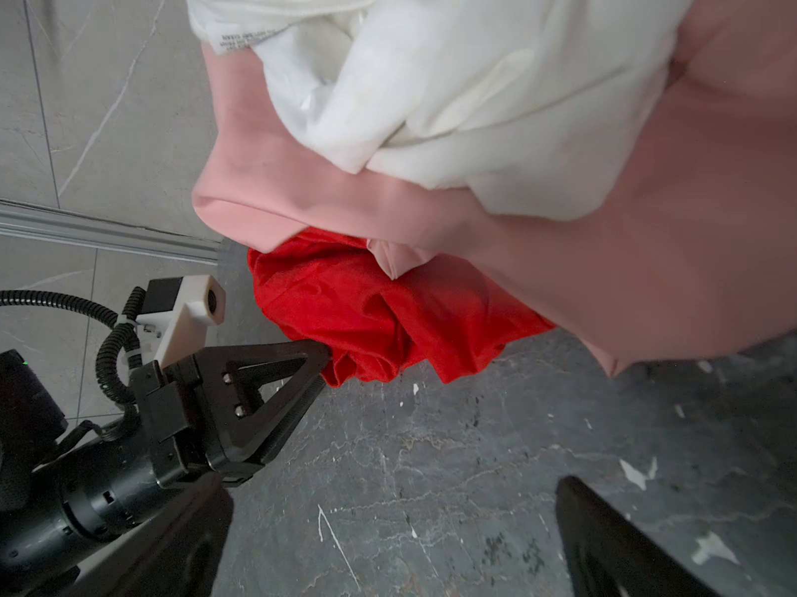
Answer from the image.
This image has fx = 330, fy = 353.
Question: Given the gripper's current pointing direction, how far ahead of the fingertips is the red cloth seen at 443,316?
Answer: In the pointing direction, the distance still to close between the jaws and the red cloth is 8 centimetres.

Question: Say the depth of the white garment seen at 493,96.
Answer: Along the camera's viewing axis, the white garment seen at 493,96 is 8 centimetres out.

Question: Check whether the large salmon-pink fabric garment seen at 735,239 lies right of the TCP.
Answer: Yes

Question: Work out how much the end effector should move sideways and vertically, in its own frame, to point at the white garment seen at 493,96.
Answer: The sideways and vertical offset from the gripper's axis to the white garment seen at 493,96 is 3 centimetres to the right and 9 centimetres up.

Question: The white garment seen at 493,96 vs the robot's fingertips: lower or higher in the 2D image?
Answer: The white garment seen at 493,96 is higher in the 2D image.

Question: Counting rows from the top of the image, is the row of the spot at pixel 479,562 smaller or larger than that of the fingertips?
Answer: The row number is larger for the spot at pixel 479,562.

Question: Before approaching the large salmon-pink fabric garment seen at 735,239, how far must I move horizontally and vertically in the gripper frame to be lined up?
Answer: The alignment correction needed for the large salmon-pink fabric garment seen at 735,239 in the gripper's frame is 7 centimetres to the right and 7 centimetres up.

